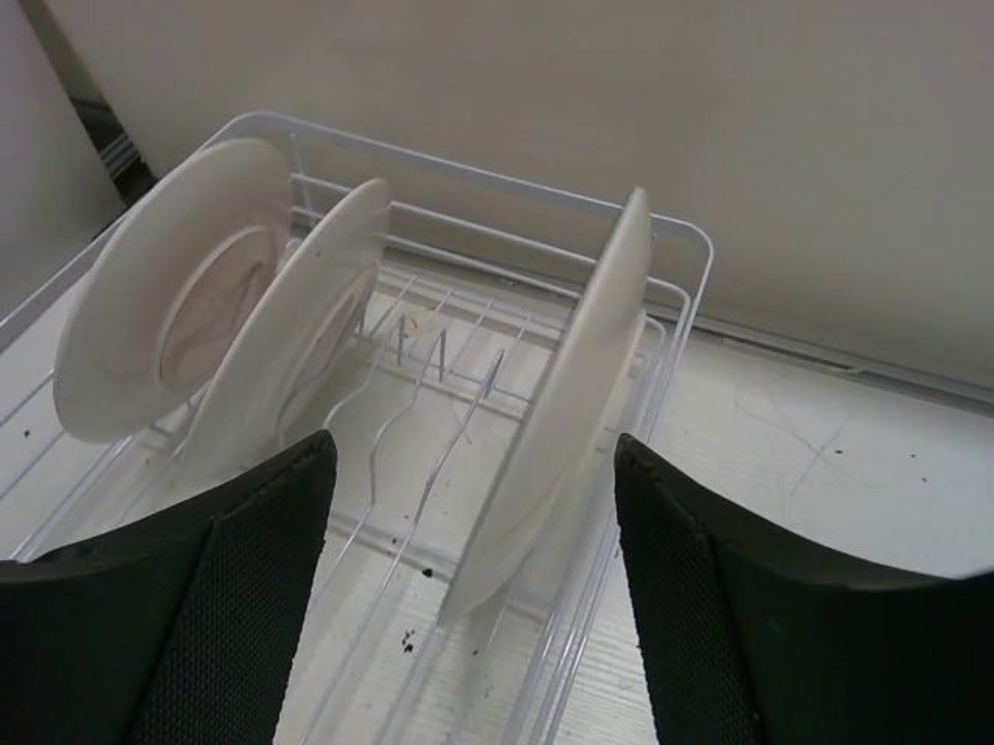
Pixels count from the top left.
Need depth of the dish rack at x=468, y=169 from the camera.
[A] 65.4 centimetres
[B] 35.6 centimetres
B

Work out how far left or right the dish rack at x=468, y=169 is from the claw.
left 1.3 centimetres

